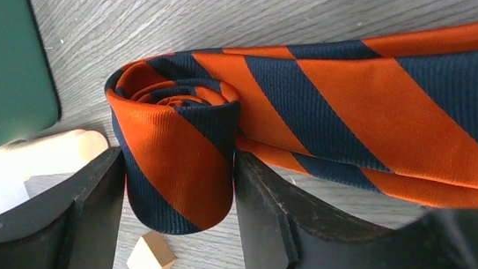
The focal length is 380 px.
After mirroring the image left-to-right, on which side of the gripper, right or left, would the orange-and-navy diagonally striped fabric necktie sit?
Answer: left
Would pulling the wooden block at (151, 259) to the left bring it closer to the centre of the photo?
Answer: no
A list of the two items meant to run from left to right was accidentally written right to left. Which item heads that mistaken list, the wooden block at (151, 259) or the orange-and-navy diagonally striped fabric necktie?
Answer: the orange-and-navy diagonally striped fabric necktie
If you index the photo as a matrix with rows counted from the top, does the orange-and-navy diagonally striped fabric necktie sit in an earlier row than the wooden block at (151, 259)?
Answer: yes
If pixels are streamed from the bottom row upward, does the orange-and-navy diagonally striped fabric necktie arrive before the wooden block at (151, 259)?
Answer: no
